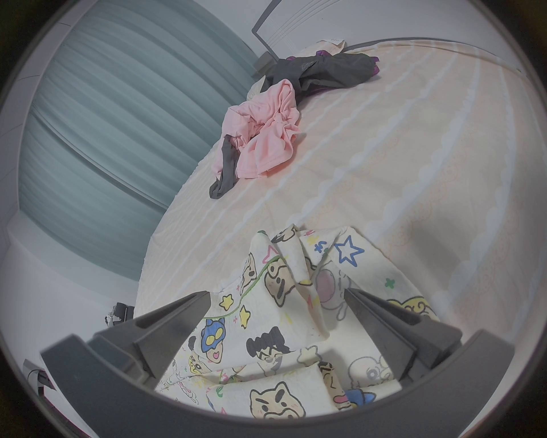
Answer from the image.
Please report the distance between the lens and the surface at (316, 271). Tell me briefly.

Around 5.4 inches.

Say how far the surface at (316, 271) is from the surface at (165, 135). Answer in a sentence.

They're about 61.9 inches apart.

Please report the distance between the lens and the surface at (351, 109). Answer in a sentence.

It's roughly 8.3 inches from the lens.

